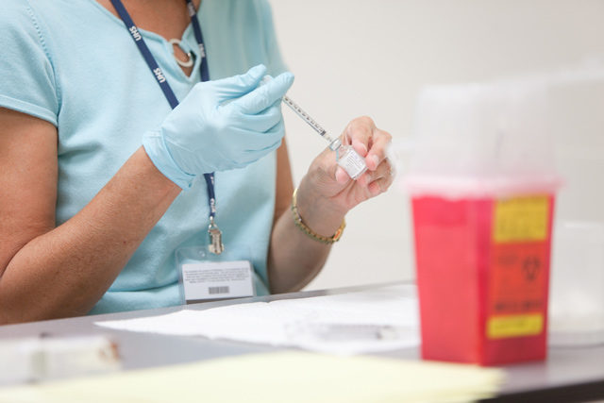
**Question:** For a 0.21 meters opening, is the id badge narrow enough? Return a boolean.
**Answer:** True

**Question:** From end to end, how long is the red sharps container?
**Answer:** 0.22 meters.

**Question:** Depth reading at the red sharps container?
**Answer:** 0.84 meters.

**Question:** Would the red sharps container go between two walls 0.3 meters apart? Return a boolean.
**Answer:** True

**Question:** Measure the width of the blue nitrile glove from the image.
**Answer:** 0.11 meters.

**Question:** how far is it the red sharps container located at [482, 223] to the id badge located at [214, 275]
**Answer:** 0.59 meters.

